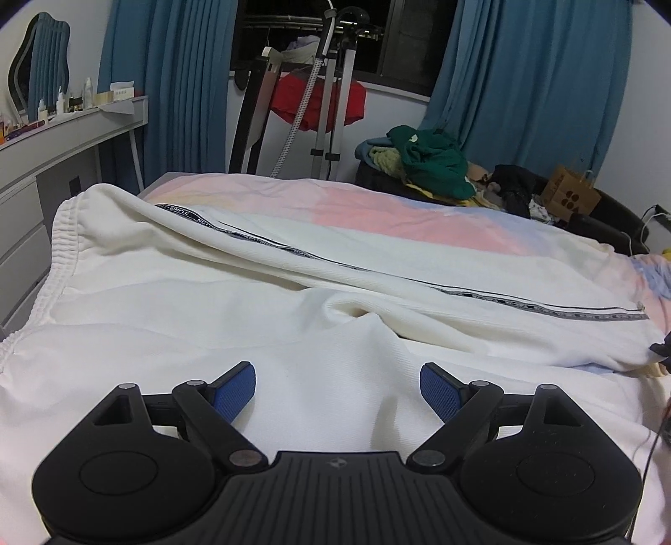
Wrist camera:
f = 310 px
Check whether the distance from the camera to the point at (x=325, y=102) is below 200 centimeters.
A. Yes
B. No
A

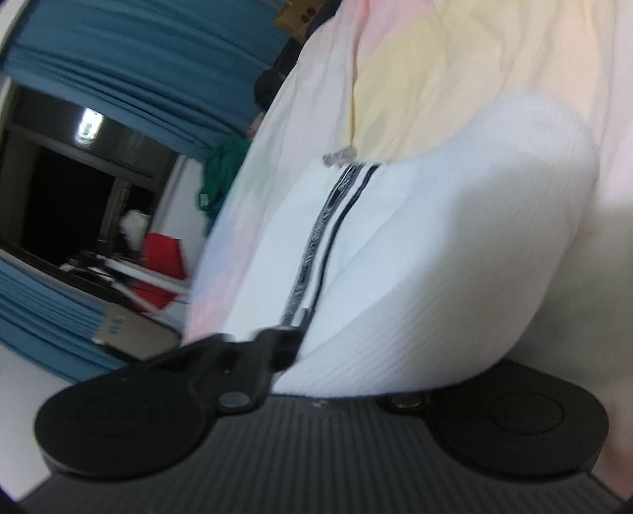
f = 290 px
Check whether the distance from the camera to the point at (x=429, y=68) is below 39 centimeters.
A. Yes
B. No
A

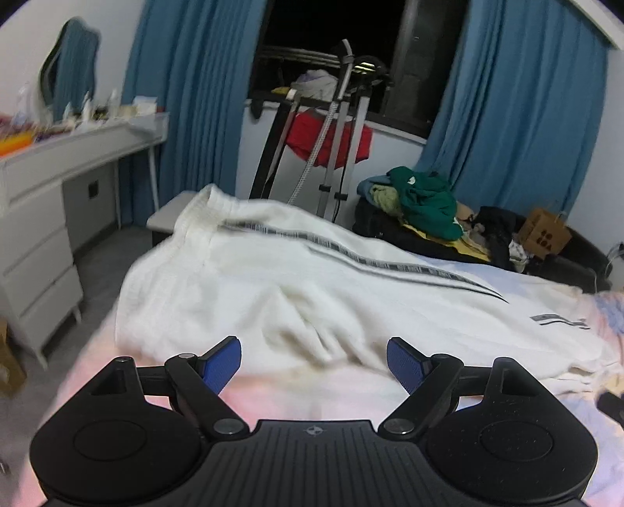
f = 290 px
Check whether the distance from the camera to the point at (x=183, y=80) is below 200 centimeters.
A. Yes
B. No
A

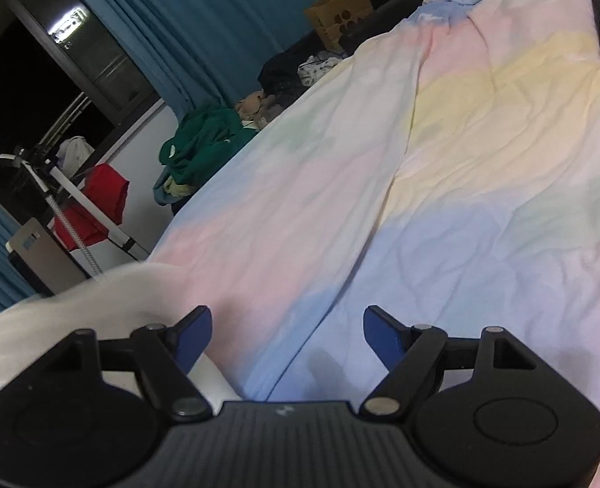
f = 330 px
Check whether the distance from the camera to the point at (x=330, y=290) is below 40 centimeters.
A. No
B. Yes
B

